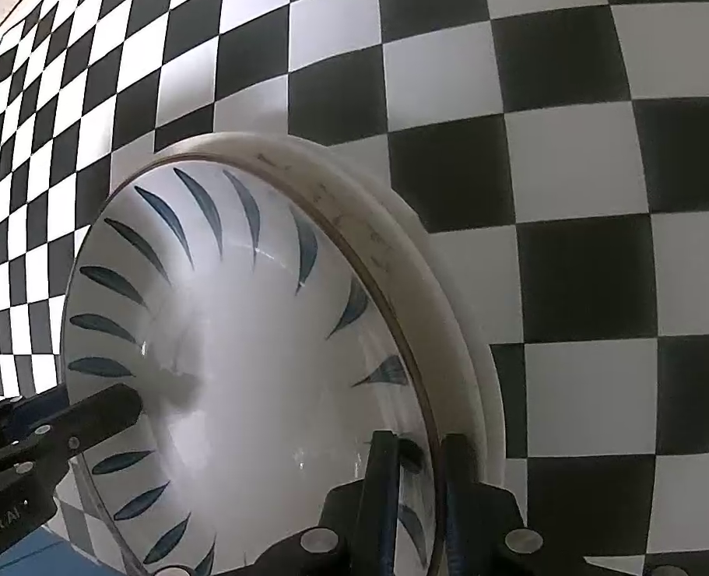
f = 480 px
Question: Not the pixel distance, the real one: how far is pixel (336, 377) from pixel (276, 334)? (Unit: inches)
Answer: The 3D distance between pixel (336, 377) and pixel (276, 334) comes to 1.0 in.

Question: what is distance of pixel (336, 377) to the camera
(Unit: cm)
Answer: The range from the camera to pixel (336, 377) is 14.0 cm.

